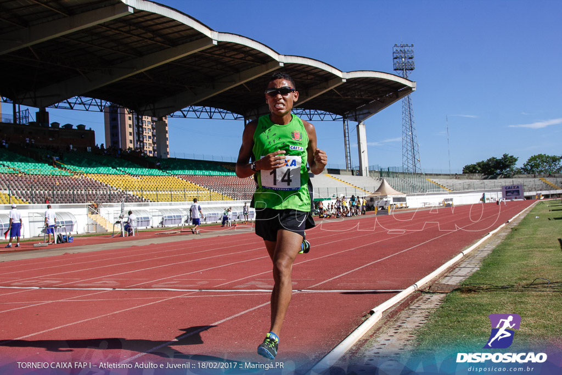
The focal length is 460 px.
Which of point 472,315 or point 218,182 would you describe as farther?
point 218,182

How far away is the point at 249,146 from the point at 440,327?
2.21 metres

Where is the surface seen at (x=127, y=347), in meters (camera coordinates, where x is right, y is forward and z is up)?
(-1.28, 3.81, -1.33)

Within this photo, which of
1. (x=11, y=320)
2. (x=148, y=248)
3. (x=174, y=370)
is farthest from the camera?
(x=148, y=248)

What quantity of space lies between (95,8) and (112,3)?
1.40 meters

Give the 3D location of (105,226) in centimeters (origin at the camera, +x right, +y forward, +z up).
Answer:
(-1093, 2853, -242)

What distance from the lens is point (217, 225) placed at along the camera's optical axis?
32.2m

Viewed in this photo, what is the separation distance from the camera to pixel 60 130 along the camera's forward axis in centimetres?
4300

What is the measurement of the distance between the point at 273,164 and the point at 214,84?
4239 cm

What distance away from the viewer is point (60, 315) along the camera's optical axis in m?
5.34

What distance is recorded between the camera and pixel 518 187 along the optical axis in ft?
121

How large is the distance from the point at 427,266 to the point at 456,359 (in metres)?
5.48

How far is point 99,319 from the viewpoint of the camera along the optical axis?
5031mm

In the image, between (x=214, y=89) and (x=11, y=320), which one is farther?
(x=214, y=89)

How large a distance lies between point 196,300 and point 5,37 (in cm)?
3097

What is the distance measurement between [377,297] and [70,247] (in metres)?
15.6

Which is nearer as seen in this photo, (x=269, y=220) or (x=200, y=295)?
(x=269, y=220)

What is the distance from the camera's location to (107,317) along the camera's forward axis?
16.9 ft

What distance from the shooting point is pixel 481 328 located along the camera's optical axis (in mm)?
3748

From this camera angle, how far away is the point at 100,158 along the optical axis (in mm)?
41812

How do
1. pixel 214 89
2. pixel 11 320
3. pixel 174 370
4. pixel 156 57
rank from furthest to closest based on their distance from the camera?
1. pixel 214 89
2. pixel 156 57
3. pixel 11 320
4. pixel 174 370

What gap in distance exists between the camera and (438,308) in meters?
4.64

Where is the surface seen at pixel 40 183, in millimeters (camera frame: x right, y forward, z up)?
(-14847, 28328, 237)
